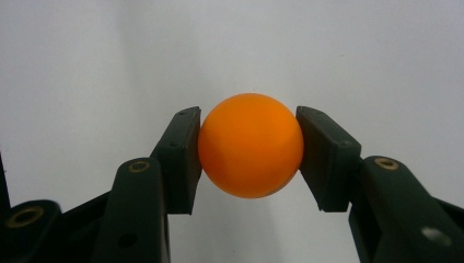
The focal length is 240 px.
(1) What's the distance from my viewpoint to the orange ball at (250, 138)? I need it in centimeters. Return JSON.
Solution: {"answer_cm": 8.8}
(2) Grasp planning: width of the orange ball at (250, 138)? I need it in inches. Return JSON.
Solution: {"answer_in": 1.6}
